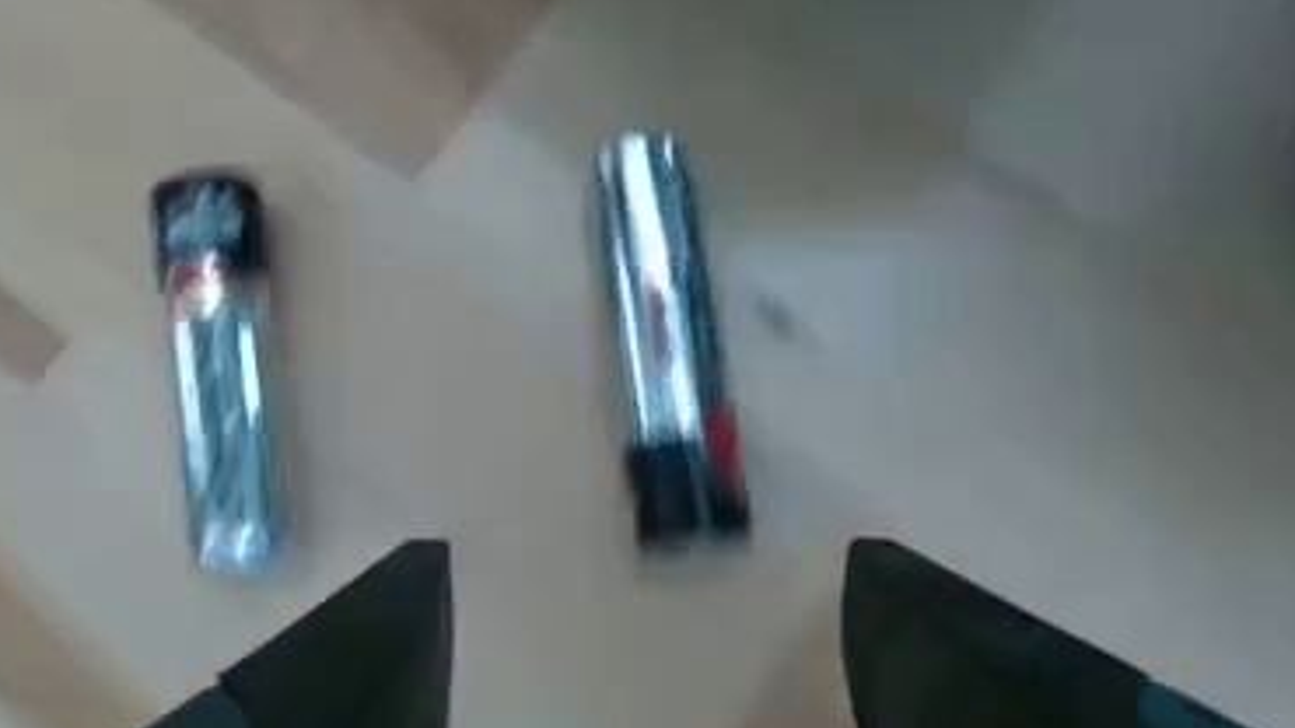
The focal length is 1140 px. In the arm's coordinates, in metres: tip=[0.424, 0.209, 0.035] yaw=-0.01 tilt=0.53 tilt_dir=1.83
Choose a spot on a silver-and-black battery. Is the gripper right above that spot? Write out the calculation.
Silver-and-black battery: at (680, 449)
Where the gripper would land: (657, 590)
Error right in the picture ≈ 0.003 m
Error up in the picture ≈ 0.017 m
Picture right, in the arm's axes = (cos(yaw), sin(yaw)) = (cos(-0.01), sin(-0.01)) = (1.000, -0.010)
Picture up, in the arm's axes = (-sin(yaw), cos(yaw)) = (0.010, 1.000)
Move = error right × picture right + error up × picture up = 0.003 × (1.000, -0.010) + 0.017 × (0.010, 1.000) = (0.003, 0.017) m
Goal = tip + move = (0.424, 0.209) + (0.003, 0.017) = (0.427, 0.226) m
Distance to move = √(0.003² + 0.017²) = 0.017 m
Lined up (within 0.02 m)? 0.017 < 0.02, so yes
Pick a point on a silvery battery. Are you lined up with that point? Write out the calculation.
Silvery battery: at (208, 211)
Where the gripper would land: (657, 590)
Error right in the picture ≈ -0.056 m
Error up in the picture ≈ 0.047 m
Picture right, in the arm's axes = (cos(yaw), sin(yaw)) = (cos(-0.01), sin(-0.01)) = (1.000, -0.010)
Picture up, in the arm's axes = (-sin(yaw), cos(yaw)) = (0.010, 1.000)
Move = error right × picture right + error up × picture up = -0.056 × (1.000, -0.010) + 0.047 × (0.010, 1.000) = (-0.056, 0.048) m
Goal = tip + move = (0.424, 0.209) + (-0.056, 0.048) = (0.368, 0.257) m
Distance to move = √((-0.056)² + 0.048²) = 0.074 m
Lined up (within 0.02 m)? 0.074 ≥ 0.02, so no
